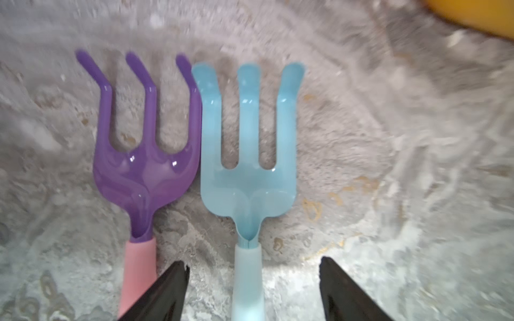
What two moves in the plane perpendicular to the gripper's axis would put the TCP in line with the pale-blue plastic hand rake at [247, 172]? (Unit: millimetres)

left by 4 / up by 28

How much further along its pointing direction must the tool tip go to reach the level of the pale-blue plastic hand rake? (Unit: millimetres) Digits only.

45

